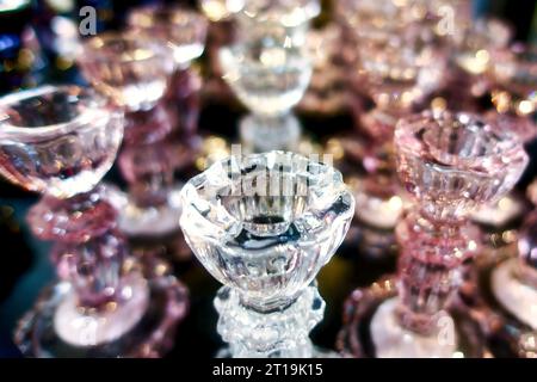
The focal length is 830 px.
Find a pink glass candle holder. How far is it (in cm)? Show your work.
Pixel: (434, 239)
Opposite edges: (399, 356), (470, 115)
Size in the image = √((470 − 399)² + (356 − 115)²) = 251 px
True size ≈ 8.4 cm
Distance = focal length × true size ÷ size in the image = 830 × 8.4 ÷ 251 = 27.8 cm
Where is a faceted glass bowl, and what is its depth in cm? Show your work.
Pixel: (266, 223)
Opposite edges: (184, 232), (353, 213)
Size in the image = √((353 − 184)² + (232 − 213)²) = 170 px
True size ≈ 5.0 cm
Distance = focal length × true size ÷ size in the image = 830 × 5.0 ÷ 170 = 24.4 cm
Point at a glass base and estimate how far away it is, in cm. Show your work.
Pixel: (105, 326)
Opposite edges: (16, 336), (185, 310)
Size in the image = √((185 − 16)² + (336 − 310)²) = 171 px
True size ≈ 6.2 cm
Distance = focal length × true size ÷ size in the image = 830 × 6.2 ÷ 171 = 30.1 cm
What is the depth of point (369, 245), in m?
0.341
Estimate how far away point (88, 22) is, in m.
0.402
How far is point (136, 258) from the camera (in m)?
0.334
